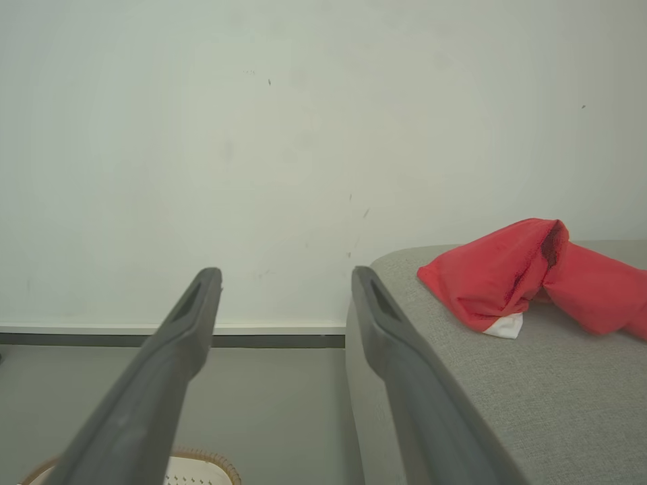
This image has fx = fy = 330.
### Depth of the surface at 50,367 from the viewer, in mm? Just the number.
721

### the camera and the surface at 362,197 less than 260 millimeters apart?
no

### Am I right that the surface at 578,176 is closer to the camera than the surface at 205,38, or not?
no

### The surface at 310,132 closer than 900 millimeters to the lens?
yes

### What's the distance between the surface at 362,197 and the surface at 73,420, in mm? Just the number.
732

